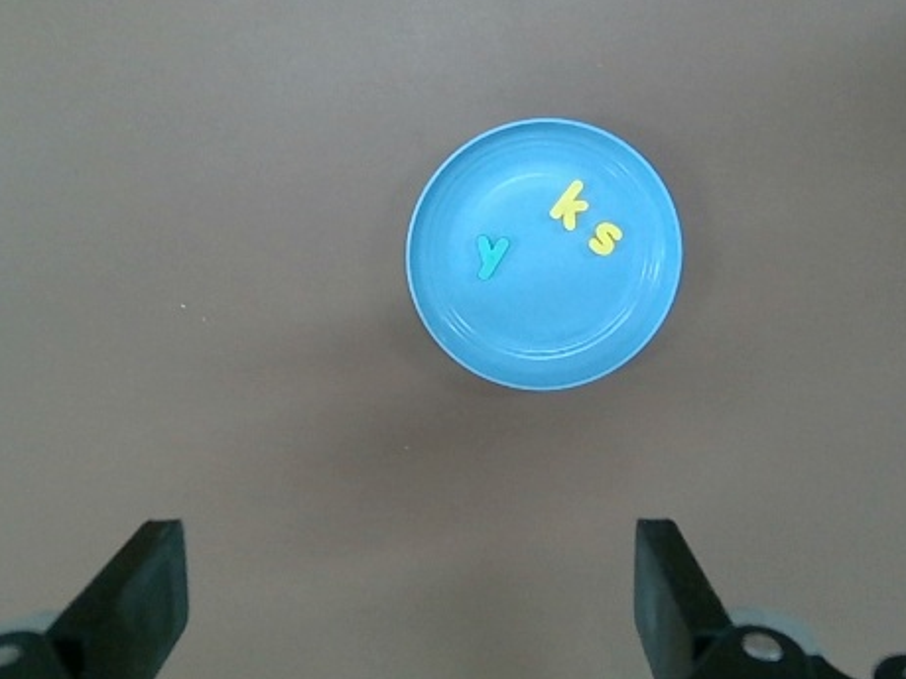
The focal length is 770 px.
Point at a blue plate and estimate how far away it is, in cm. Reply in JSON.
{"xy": [544, 239], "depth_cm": 56.1}
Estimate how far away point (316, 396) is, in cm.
58.5
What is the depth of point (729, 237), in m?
0.569
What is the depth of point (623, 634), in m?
0.618
